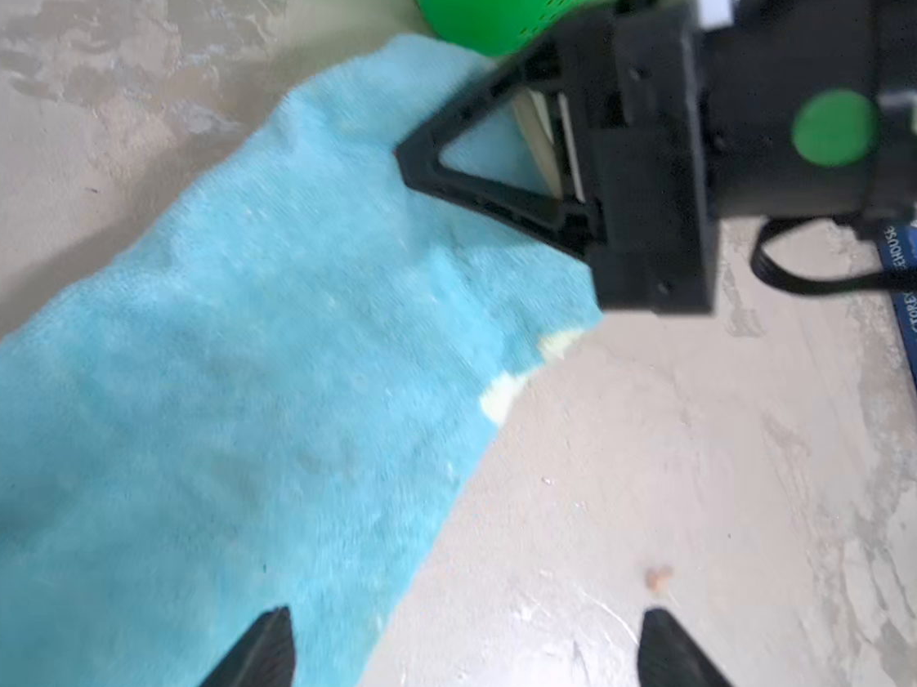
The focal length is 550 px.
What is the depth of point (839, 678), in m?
0.261
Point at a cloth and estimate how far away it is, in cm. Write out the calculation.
Position in the image: (207, 453)
Opposite edges: (33, 319), (352, 686)
Span in the image = √((352 - 33)² + (686 - 319)²) = 486 px
Real span ≈ 14.4 cm
Depth = focal length × real span / span in the image = 550 × 14.4 / 486 = 16.3 cm
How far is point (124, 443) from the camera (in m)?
0.167
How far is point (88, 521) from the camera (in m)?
0.158
